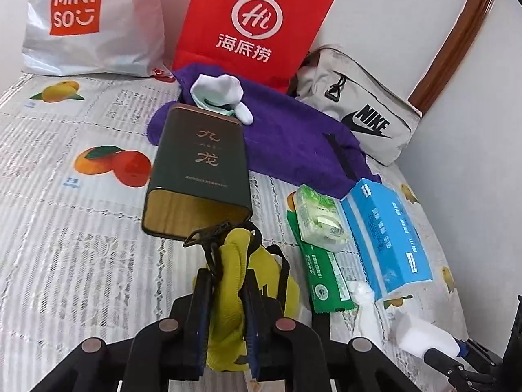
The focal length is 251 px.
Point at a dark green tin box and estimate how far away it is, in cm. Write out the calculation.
Pixel: (198, 166)
Endpoints: (152, 166), (250, 188)
Span in pixels = √((250 - 152)² + (188 - 166)²) = 100 px
True span ≈ 7.6 cm
Depth = focal length · true span / span in pixels = 251 · 7.6 / 100 = 19.1 cm
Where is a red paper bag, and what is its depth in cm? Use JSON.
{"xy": [253, 23], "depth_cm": 33.2}
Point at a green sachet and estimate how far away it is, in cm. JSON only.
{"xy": [322, 272], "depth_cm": 24.0}
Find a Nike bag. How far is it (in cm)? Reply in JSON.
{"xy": [359, 113], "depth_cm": 44.5}
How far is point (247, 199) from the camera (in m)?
0.188
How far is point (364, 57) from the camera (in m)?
0.495
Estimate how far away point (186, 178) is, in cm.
17.7
